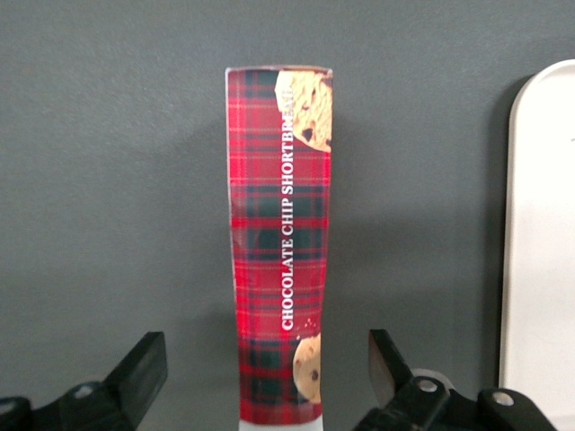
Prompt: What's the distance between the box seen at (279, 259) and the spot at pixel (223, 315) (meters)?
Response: About 0.110 m.

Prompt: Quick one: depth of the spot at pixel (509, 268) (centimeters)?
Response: Close to 23.2 cm.

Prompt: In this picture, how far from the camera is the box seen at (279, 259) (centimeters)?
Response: Estimated at 13.6 cm.

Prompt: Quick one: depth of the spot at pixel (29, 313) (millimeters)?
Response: 217 mm from the camera.

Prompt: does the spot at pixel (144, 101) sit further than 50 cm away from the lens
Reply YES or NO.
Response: NO

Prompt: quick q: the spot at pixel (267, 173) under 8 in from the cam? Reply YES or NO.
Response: YES

